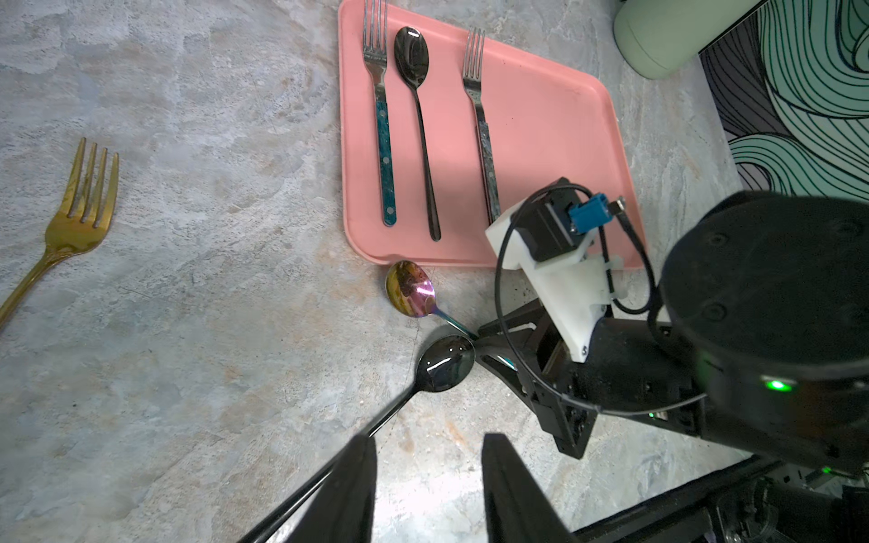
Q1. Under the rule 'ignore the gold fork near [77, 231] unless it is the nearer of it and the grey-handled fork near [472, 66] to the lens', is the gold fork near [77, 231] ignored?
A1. No.

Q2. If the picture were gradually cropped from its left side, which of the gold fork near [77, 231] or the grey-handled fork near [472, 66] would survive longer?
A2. The grey-handled fork.

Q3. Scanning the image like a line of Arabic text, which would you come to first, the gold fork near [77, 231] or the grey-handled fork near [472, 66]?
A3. The grey-handled fork.

